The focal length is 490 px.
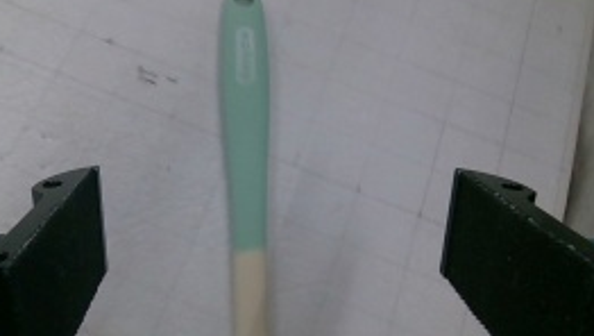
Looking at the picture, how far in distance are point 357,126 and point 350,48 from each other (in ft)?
0.109

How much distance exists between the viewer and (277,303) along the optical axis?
163mm

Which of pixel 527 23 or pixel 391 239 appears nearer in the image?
pixel 391 239

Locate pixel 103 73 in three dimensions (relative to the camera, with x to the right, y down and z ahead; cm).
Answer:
(-7.3, -3.5, 17.7)

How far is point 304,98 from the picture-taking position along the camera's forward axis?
190 millimetres

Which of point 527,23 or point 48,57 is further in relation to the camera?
point 527,23

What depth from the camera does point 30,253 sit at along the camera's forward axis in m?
0.070

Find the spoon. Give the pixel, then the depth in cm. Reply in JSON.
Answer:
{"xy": [245, 244], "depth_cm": 16.7}

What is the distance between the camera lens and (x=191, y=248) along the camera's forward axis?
0.163 metres

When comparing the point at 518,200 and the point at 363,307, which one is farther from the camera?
the point at 363,307

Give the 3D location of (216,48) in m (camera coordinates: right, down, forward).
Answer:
(-0.032, -0.046, 0.189)

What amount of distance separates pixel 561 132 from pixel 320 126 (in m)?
0.095

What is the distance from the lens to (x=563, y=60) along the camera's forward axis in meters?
0.219

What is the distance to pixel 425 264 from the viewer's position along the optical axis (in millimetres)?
178

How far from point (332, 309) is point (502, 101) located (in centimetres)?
10.8

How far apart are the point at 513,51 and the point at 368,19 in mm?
61

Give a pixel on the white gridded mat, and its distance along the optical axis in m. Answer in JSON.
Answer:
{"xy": [429, 73], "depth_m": 0.204}

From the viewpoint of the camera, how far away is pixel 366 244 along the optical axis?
0.578ft

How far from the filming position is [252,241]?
0.551 ft
